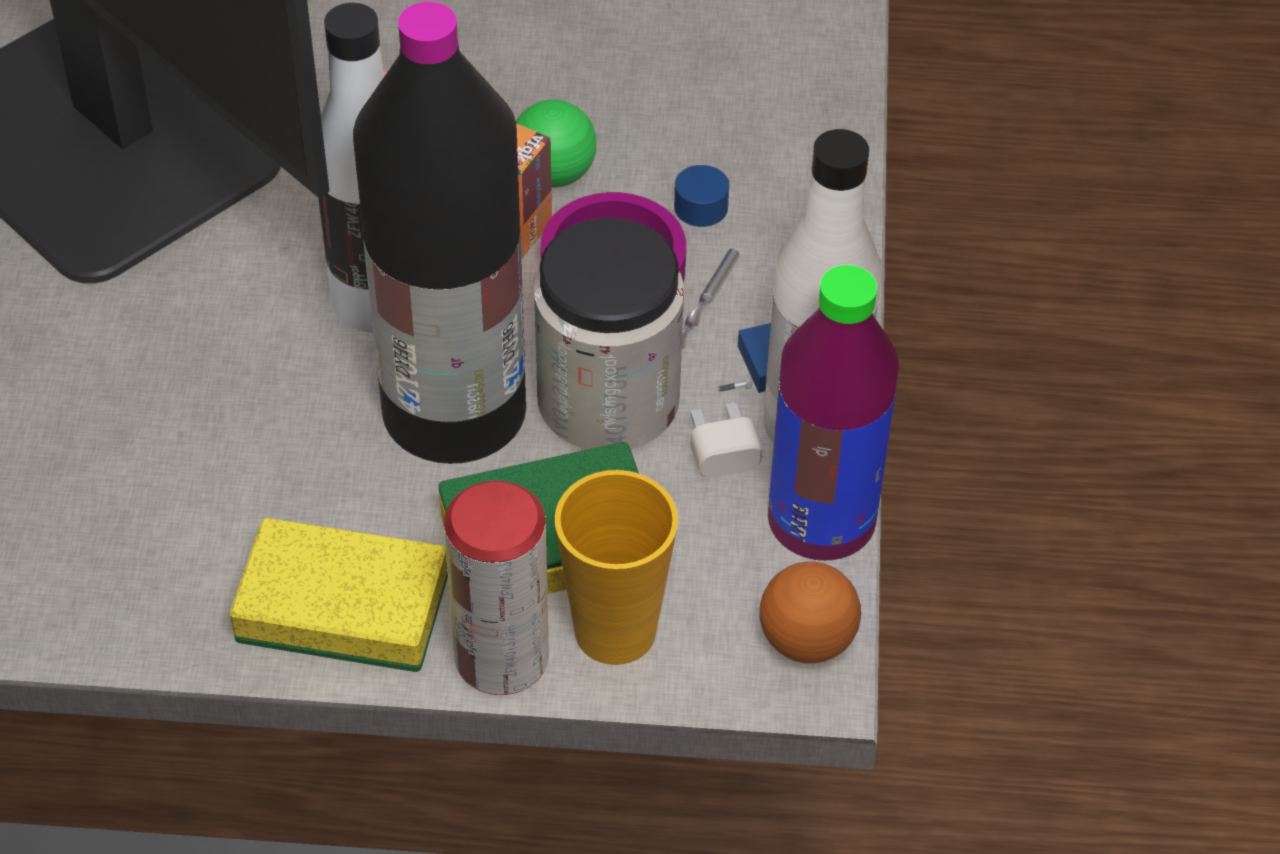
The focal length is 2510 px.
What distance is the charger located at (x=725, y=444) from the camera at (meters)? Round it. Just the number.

1.5

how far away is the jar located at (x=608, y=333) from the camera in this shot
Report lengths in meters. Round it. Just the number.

1.4

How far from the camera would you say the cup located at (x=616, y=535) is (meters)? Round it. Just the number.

1.4

